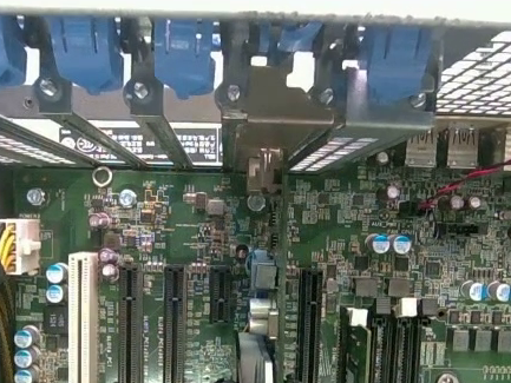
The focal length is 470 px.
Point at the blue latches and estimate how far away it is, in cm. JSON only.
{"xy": [89, 51], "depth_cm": 8.8}
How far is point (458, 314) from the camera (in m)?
0.215
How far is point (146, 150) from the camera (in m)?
0.165
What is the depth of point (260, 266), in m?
0.160
